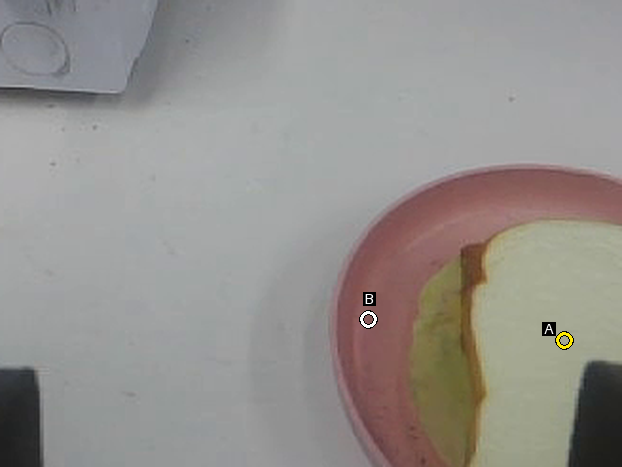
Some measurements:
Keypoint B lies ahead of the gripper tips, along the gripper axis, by 285 millimeters.
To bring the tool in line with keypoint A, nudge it right.
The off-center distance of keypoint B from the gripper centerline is 35 millimeters to the right.
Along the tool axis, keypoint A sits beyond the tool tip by 235 millimeters.
